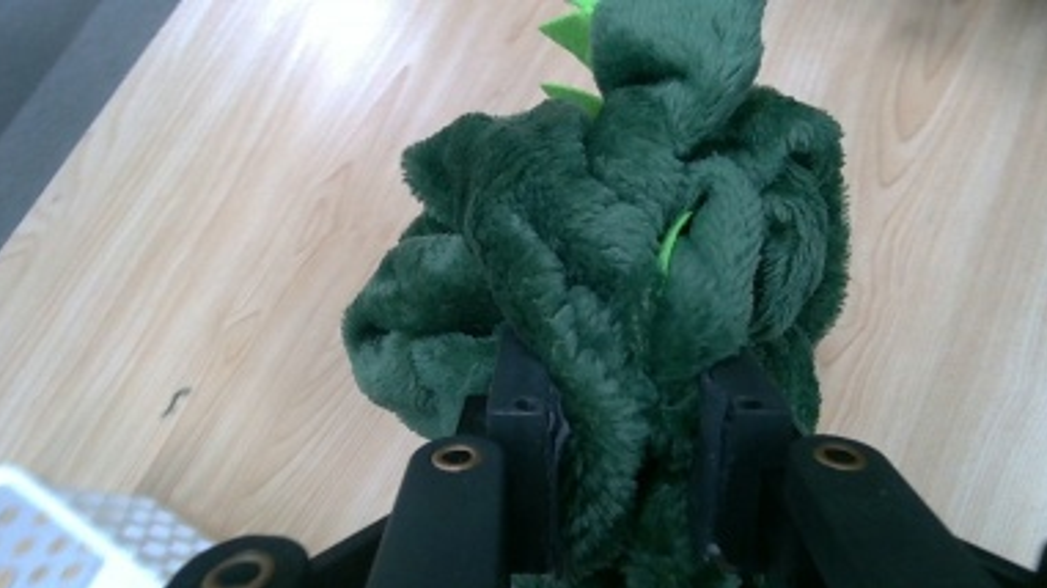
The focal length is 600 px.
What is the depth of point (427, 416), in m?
0.116
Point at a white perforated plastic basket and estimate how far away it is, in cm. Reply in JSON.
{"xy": [86, 581], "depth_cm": 28.8}
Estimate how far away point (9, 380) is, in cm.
34.1
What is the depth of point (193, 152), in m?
0.365
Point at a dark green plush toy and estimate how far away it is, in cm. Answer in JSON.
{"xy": [627, 226], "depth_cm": 7.6}
